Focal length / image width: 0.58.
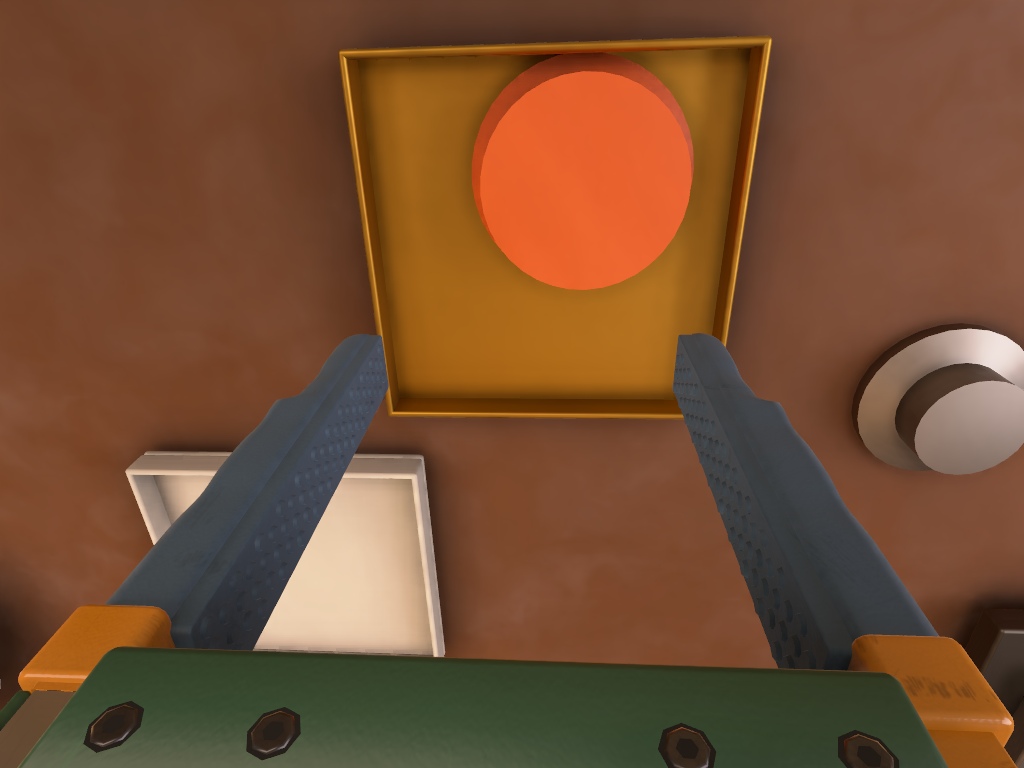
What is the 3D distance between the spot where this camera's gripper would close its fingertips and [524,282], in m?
0.083

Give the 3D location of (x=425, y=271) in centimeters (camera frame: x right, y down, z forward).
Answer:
(-3.5, -4.6, 24.4)

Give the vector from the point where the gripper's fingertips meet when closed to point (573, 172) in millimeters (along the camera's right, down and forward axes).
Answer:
(15, -61, 23)

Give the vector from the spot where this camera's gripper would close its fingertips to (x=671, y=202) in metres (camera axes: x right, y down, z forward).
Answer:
(0.047, -0.053, 0.027)

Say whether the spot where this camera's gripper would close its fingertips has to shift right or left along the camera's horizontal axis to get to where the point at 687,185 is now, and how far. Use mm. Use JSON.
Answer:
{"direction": "right", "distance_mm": 52}

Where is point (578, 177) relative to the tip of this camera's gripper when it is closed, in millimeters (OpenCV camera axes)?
(17, -60, 24)

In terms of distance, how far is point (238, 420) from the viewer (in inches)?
11.52

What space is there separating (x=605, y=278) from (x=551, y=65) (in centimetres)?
7.3

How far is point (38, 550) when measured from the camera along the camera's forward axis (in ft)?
1.121

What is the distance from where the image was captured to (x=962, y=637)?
0.329 m

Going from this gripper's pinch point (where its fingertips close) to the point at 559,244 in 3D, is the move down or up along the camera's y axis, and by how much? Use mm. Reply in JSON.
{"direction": "up", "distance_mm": 41}

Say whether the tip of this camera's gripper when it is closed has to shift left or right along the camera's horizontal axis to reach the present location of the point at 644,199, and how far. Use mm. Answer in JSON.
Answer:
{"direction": "right", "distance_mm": 38}

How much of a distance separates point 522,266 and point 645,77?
7.5 centimetres

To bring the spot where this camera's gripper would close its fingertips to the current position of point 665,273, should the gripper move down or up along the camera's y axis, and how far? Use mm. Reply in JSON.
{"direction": "up", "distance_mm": 38}

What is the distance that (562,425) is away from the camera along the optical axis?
0.283m

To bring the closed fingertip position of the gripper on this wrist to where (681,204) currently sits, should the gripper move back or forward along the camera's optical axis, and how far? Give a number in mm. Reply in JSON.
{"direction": "forward", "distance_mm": 27}

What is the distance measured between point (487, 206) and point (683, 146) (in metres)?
0.065

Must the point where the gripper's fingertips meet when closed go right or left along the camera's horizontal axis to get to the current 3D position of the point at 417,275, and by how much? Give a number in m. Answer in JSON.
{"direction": "left", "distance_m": 0.043}

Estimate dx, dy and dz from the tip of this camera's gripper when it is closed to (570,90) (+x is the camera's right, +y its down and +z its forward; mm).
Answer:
(13, -83, 14)

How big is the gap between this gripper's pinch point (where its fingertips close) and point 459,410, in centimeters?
9.7
